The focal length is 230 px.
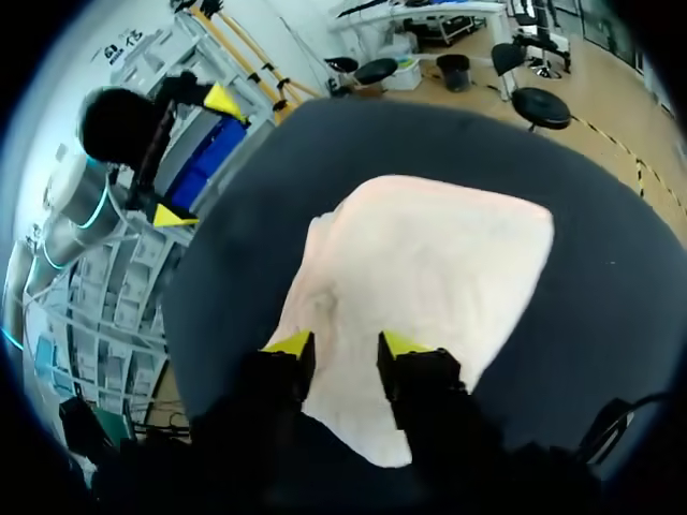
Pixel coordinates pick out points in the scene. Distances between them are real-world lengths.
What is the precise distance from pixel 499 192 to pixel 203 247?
0.534 meters

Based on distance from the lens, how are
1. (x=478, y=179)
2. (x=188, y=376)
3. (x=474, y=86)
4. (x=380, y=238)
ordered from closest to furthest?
(x=380, y=238), (x=478, y=179), (x=188, y=376), (x=474, y=86)

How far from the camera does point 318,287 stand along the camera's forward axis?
18.3 cm

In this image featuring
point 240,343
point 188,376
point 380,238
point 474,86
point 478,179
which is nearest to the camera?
point 380,238

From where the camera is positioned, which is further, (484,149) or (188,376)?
(188,376)

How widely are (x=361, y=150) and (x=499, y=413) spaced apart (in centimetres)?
33.5

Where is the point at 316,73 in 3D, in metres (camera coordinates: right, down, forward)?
(-0.308, -1.713, 1.621)

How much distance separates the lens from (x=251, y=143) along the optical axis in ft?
5.073

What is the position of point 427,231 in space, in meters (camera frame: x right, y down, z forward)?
(0.058, -0.017, 0.159)

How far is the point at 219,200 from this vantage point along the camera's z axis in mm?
481

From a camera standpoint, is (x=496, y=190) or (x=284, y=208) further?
(x=284, y=208)

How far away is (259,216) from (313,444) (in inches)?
13.11

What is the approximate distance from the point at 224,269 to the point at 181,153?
1910 mm

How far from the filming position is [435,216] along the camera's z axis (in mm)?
157

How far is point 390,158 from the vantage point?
0.259 m

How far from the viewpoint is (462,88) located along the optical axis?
1.212m

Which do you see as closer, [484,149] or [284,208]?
[484,149]

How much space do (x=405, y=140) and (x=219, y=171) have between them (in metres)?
1.694

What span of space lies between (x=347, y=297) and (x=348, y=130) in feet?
0.918

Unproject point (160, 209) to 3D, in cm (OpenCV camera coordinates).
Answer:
(-15.9, -3.8, 13.9)

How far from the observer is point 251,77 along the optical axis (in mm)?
1120

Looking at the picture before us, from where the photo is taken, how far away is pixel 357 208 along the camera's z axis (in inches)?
7.28

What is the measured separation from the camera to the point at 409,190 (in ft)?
0.552
